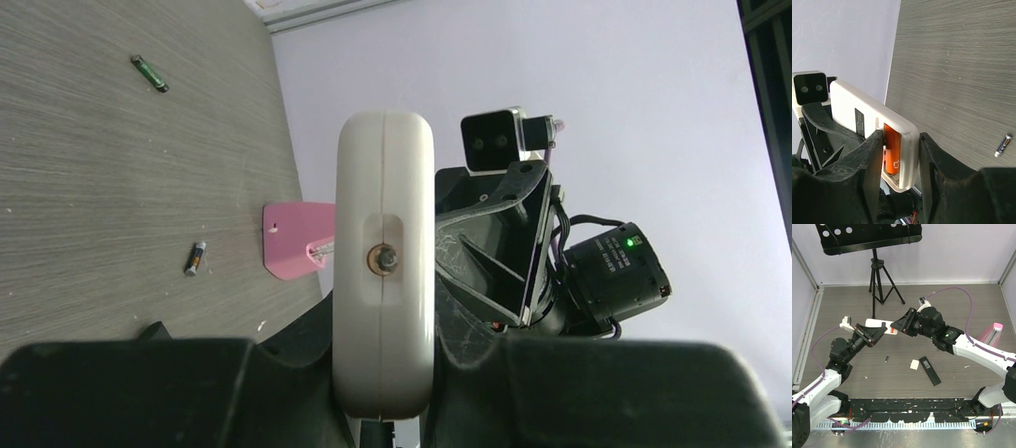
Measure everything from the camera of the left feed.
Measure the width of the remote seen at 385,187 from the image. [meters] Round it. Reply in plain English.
About 0.02 m.

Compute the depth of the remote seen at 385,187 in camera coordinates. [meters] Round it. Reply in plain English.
I'd estimate 0.07 m.

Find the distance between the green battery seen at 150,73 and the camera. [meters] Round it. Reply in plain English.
It's about 0.41 m away.

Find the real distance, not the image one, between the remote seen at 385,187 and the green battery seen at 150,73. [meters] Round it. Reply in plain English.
It comes to 0.45 m.

